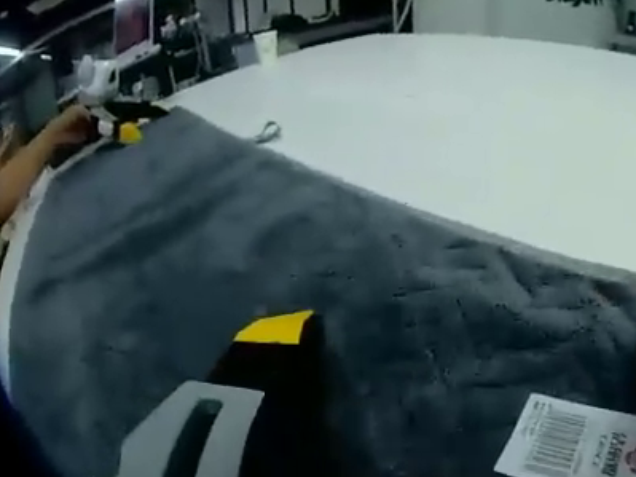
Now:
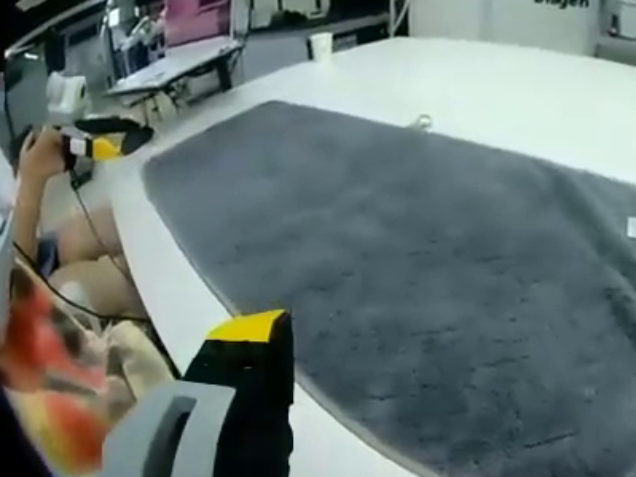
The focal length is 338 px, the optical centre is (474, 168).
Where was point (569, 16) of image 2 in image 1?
[584, 14]
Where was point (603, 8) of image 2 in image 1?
[619, 5]
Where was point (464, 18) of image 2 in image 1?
[471, 19]
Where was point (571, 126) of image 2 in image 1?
[501, 134]
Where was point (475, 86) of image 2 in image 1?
[398, 80]
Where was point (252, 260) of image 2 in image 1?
out of view
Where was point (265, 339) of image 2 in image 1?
on the gripper
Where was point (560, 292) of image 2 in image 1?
out of view
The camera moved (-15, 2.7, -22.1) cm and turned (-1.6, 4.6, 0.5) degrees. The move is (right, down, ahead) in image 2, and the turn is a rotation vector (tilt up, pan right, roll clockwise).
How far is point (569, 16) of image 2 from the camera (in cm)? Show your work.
Same point in image 1: (584, 14)
Lens distortion: too large to triangulate
Estimated depth: about 246.6 cm
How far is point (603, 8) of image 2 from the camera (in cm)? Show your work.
Same point in image 1: (619, 5)
Lens distortion: too large to triangulate
Estimated depth: about 228.5 cm
